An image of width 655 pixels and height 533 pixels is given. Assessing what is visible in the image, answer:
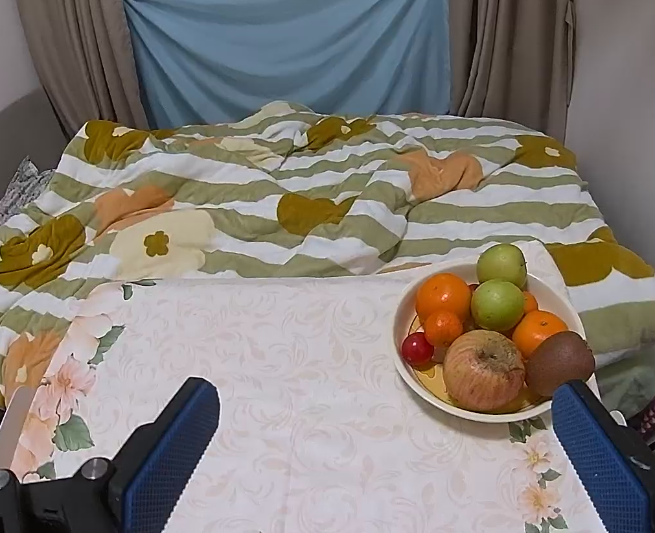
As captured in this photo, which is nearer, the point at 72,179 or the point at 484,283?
the point at 484,283

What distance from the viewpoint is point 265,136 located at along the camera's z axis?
121.8cm

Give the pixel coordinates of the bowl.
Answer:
[431, 380]

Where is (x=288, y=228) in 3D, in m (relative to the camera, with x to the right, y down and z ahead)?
(-0.085, -0.082, 0.864)

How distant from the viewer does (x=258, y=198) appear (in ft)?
3.074

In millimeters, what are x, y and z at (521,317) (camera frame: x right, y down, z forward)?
(183, 49, 344)

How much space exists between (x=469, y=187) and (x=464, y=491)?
2.618ft

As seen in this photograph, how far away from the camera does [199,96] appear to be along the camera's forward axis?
1.552m

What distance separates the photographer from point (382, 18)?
1294 millimetres

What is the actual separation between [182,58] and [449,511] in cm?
174.8

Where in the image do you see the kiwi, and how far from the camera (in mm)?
(560,355), 279 mm

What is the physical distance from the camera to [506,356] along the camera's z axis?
298 mm

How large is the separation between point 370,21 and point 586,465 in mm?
1584

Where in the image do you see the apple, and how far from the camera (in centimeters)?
(482,369), 28.8 centimeters

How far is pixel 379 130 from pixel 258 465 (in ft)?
3.437

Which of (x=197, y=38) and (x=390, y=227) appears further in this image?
(x=197, y=38)

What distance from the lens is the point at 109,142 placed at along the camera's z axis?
1.085m

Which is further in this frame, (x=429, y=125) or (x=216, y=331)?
(x=429, y=125)

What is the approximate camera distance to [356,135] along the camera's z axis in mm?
1177

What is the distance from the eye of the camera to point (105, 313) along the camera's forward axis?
0.494 meters
